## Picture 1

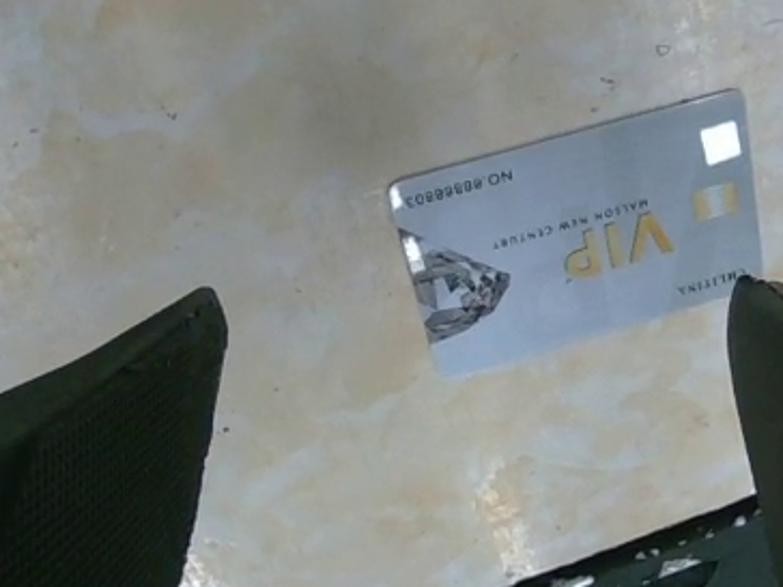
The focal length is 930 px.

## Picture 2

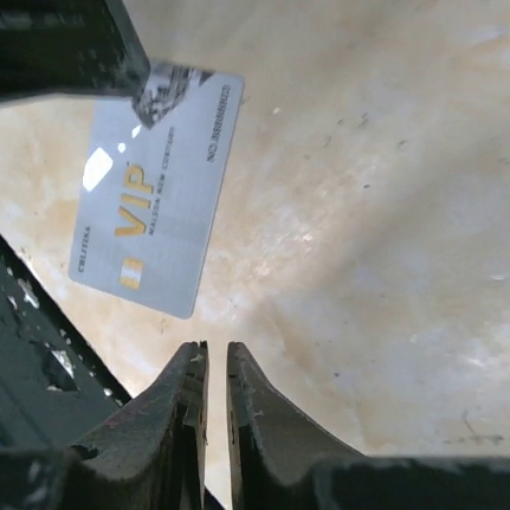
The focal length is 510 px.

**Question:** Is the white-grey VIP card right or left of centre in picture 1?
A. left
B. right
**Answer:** B.

